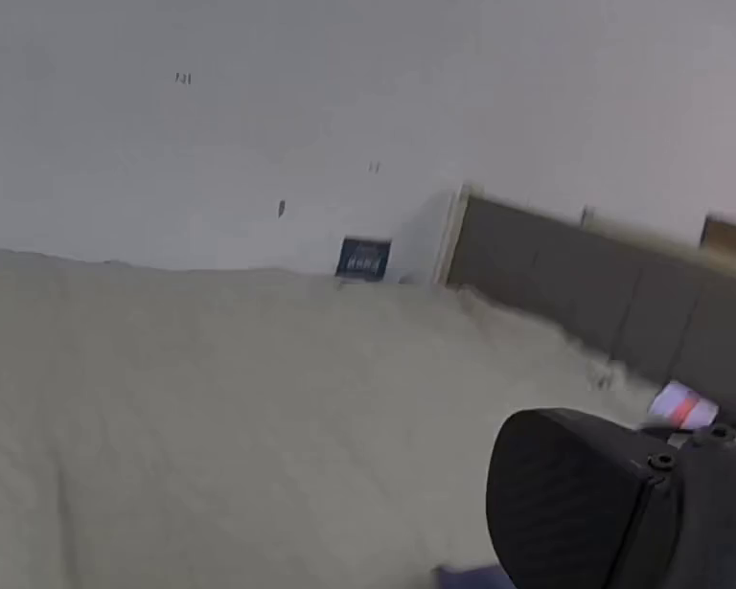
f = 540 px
the point at (x=418, y=51) depth estimate - 1.53m.
the point at (x=471, y=289) depth estimate - 1.64m.
the point at (x=452, y=357) depth estimate - 1.15m.
the point at (x=69, y=439) depth estimate - 0.54m.
